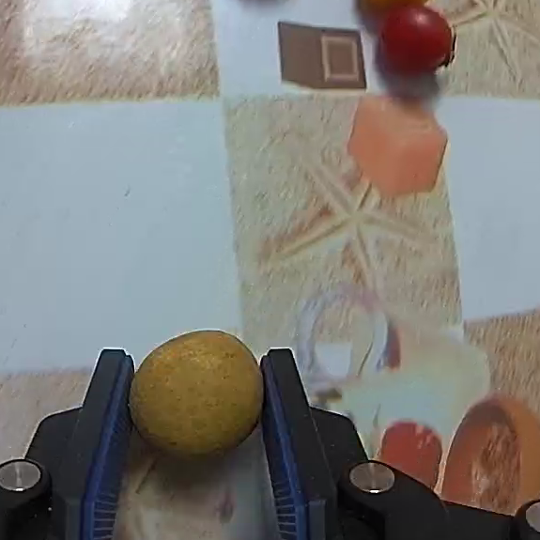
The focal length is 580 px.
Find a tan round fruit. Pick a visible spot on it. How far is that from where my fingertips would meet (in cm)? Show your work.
Where the fingertips would meet: pixel (196, 368), depth ≈ 13.1 cm
Tan round fruit: pixel (199, 392), depth ≈ 10.8 cm
Forward = object depth - fingertip depth = 10.8 - 13.1 = -2.3 cm
Right of the fingertips ≈ 0.1 cm
Down from the fingertips ≈ -0.1 cm
Straight-line distance = sqrt(forward^2 + right^2 + down^2) = sqrt((-2.3)^2 + 0.1^2 + (-0.1)^2) = 2.3 cm
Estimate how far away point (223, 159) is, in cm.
14.7
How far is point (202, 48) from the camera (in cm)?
15.1
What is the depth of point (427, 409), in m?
0.14
